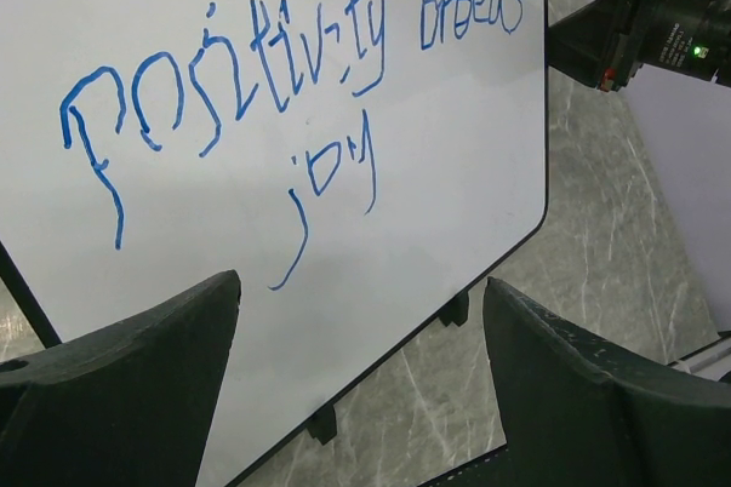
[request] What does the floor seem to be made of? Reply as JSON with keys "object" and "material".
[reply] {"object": "floor", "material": "marble or marble-look tile"}
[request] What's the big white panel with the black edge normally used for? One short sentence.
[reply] It's used for writing or drawing with erasable markers.
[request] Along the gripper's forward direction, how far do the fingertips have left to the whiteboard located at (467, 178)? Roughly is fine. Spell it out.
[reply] nineteen centimetres
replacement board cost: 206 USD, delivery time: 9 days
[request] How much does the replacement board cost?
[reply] 206 USD
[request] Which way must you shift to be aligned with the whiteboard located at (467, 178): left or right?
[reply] right
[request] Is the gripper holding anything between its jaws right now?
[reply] No, nothing is gripped.
